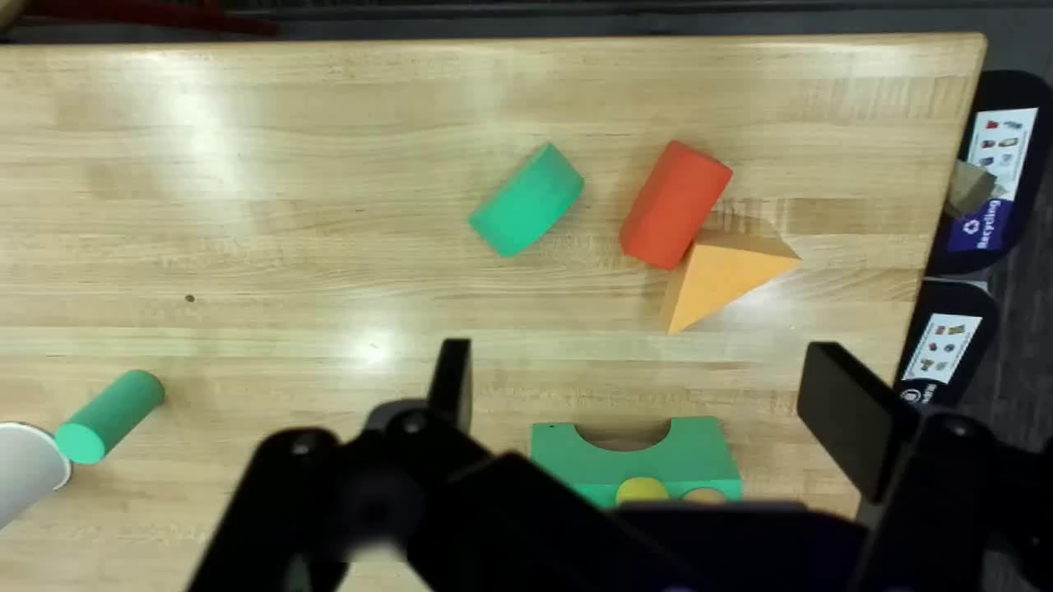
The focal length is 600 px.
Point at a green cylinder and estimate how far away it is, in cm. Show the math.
Location: (100, 424)
Opposite edges: (93, 399), (126, 433)
Apparent size = √((126 − 93)² + (433 − 399)²) = 47 px
Actual size ≈ 3.7 cm
Distance from the camera = focal length × actual size / apparent size = 600 × 3.7 / 47 = 47.2 cm
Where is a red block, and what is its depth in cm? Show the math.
Location: (688, 178)
Opposite edges: (642, 260), (702, 154)
Apparent size = √((702 − 642)² + (260 − 154)²) = 122 px
Actual size ≈ 7.6 cm
Distance from the camera = focal length × actual size / apparent size = 600 × 7.6 / 122 = 37.4 cm
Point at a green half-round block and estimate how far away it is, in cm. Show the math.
Location: (535, 198)
Opposite edges: (488, 243), (570, 163)
Apparent size = √((570 − 488)² + (243 − 163)²) = 115 px
Actual size ≈ 7.7 cm
Distance from the camera = focal length × actual size / apparent size = 600 × 7.7 / 115 = 40.2 cm
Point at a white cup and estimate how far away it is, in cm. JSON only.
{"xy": [34, 465], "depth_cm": 51.6}
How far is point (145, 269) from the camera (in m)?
0.467
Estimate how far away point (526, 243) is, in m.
0.391
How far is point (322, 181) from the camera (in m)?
0.435
